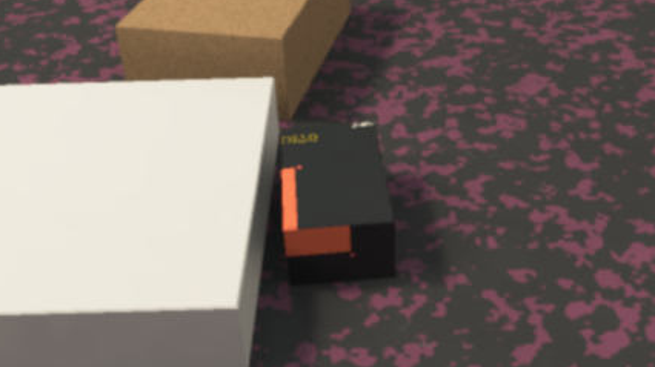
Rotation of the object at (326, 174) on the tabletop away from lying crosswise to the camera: 87 degrees
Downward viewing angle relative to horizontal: 35 degrees
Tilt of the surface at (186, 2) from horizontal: 0 degrees
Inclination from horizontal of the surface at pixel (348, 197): 0 degrees
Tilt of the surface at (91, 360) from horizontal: 90 degrees
